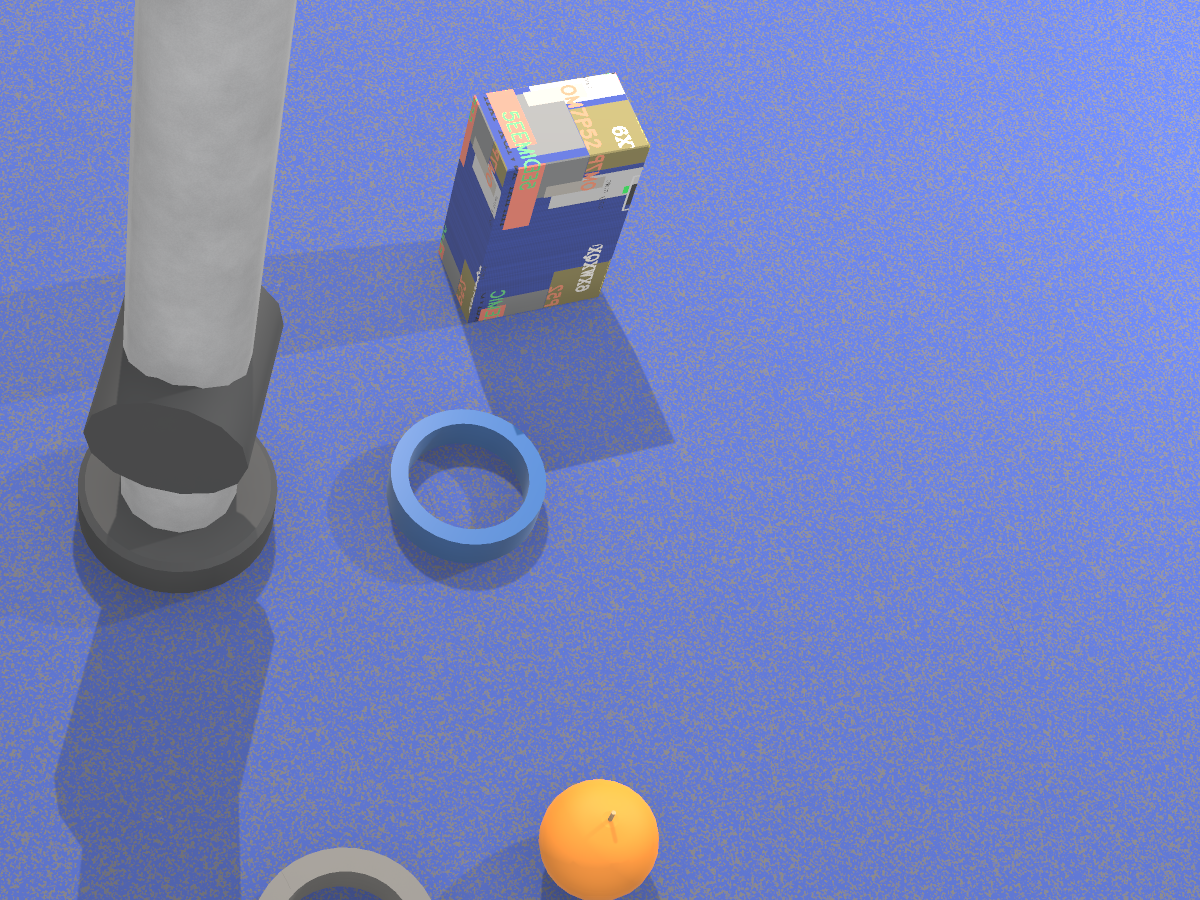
Measured from the camera, the box at <541, 195> is 1.33 m away.
From the viewpoint of this photo, the surface at <517, 428> is 1.36 m away.
The surface at <396, 517> lies at roughly 1.33 m from the camera.
Of the surface at <162, 525> and the surface at <919, 364>, the more remote from the camera is the surface at <919, 364>.
Going straight from the surface at <919, 364> to the box at <541, 195> covers 0.32 m.
Relative to the camera, the surface at <264, 427> sits at a depth of 1.35 m.
